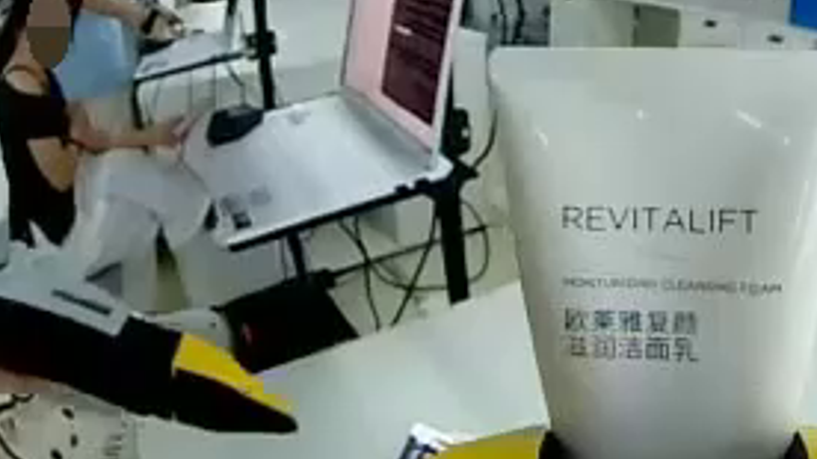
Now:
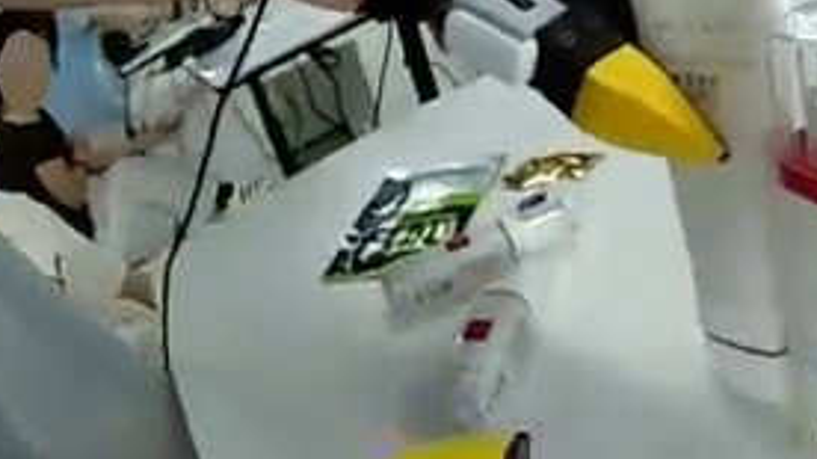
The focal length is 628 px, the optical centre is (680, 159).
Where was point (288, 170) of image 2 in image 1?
hidden
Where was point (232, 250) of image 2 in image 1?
out of view
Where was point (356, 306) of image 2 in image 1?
out of view
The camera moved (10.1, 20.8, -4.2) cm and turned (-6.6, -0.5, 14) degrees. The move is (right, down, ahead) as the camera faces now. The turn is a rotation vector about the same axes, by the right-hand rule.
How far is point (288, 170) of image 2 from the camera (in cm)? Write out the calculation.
In image 1: hidden, so can't triangulate
Estimated depth ≈ 161.6 cm
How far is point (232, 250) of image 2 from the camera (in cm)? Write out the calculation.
In image 1: out of view, so can't triangulate
Estimated depth ≈ 46.0 cm
